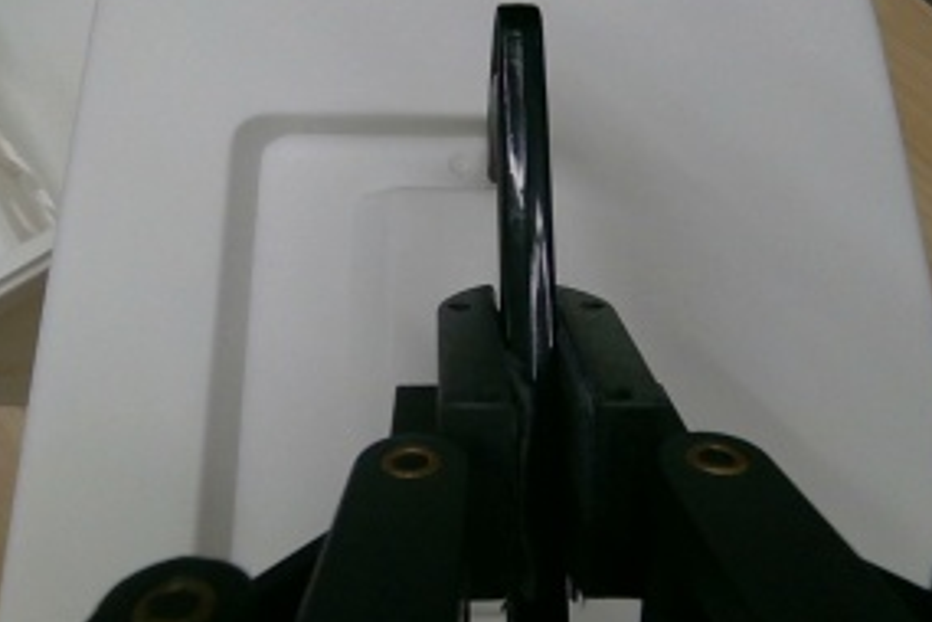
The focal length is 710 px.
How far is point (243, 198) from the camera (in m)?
0.147
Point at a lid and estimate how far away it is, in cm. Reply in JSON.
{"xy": [766, 162], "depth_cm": 16.2}
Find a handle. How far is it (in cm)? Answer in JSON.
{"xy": [521, 148], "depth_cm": 9.2}
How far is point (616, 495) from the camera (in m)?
0.075
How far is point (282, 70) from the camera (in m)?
0.157
